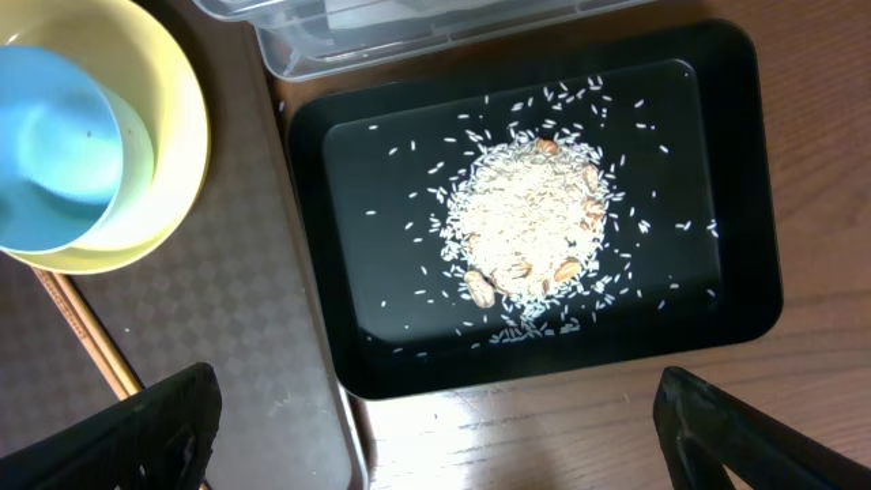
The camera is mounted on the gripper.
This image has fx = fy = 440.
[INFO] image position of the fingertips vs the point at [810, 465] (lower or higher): higher
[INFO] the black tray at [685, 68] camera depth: 11in
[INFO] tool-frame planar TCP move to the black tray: 6in right / 2in up
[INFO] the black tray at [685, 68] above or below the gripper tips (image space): above
